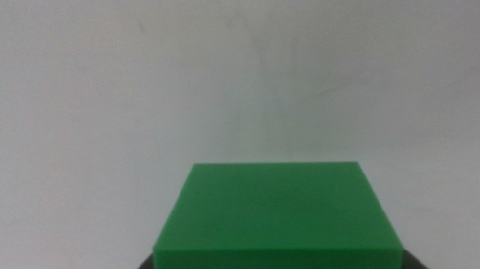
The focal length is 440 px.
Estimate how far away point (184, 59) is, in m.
0.156
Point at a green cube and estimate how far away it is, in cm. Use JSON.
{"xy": [279, 247], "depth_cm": 9.6}
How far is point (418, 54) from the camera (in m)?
0.156
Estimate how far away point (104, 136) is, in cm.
16.4
